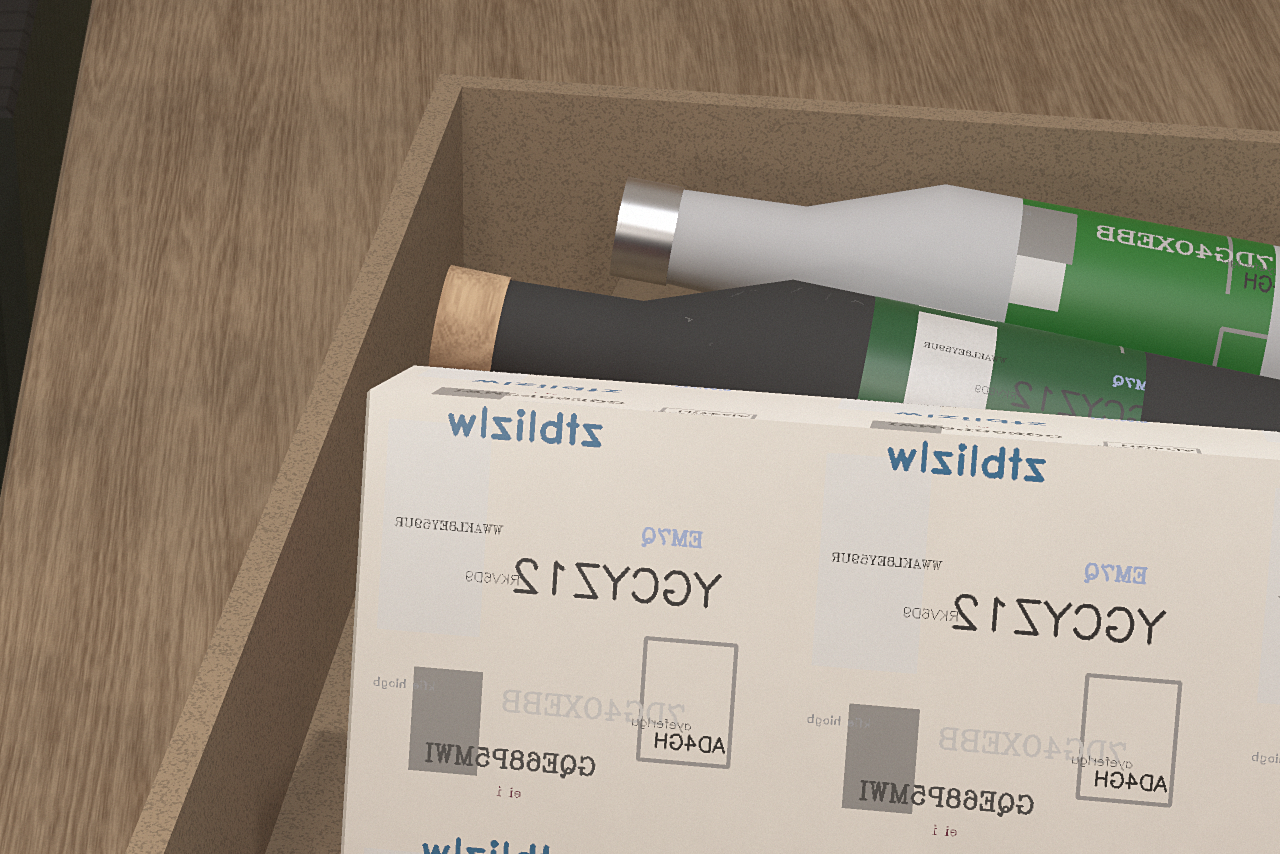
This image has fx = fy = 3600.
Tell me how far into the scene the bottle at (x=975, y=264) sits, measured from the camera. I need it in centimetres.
104.1
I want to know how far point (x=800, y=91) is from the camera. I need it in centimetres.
132.5
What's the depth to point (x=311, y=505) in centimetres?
95.2
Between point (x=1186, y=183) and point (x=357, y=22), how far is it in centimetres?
37.3
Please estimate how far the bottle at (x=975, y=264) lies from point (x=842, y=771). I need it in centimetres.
31.7
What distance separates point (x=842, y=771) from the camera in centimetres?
75.2
